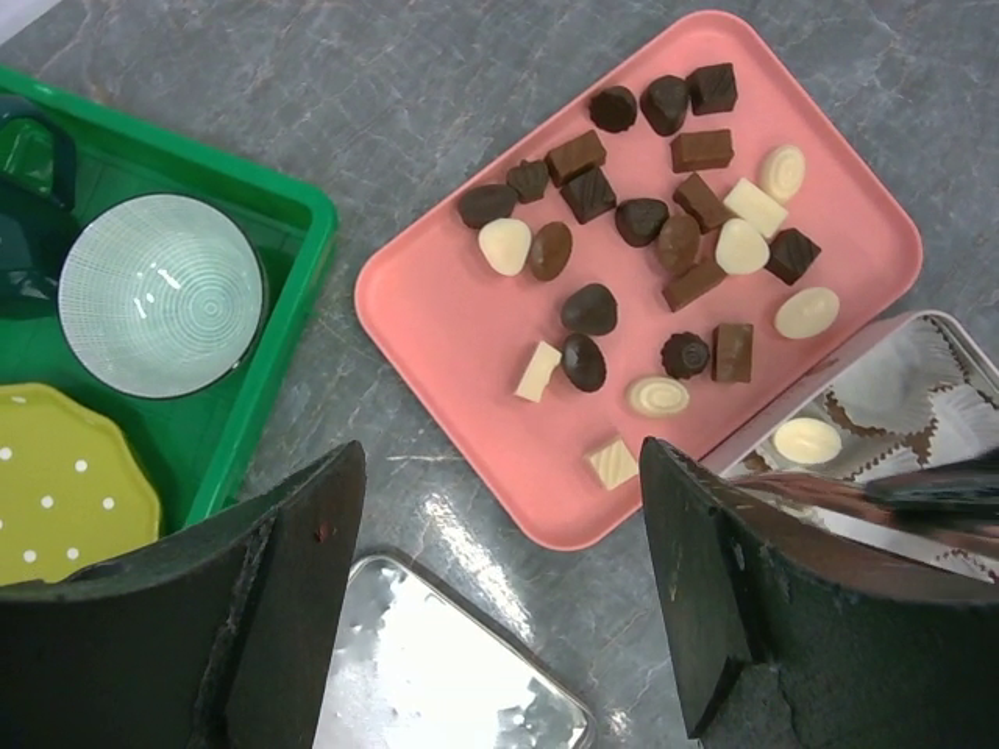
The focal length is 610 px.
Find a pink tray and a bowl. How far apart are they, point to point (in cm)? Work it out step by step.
Pink tray: at (459, 326), depth: about 38.2 cm
Bowl: at (161, 284), depth: about 35.4 cm
Gap across the image: about 17.3 cm
Depth gap = 38.2 - 35.4 = 2.8 cm
Straight-line distance = sqrt(gap across the image^2 + depth gap^2) = sqrt(17.3^2 + 2.8^2) = 17.5 cm
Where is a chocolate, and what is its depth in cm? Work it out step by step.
Location: (640, 217)
Opposite edges: (615, 222), (664, 222)
Size in the image = 664 - 615 = 49 px
Actual size: about 2.9 cm
Distance from the camera = focal length * actual size / size in the image = 610 * 2.9 / 49 = 36.1 cm
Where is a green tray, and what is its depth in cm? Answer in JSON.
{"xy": [195, 440], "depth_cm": 37.9}
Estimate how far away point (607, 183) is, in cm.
37.3
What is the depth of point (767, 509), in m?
0.10
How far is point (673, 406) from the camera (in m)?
0.37
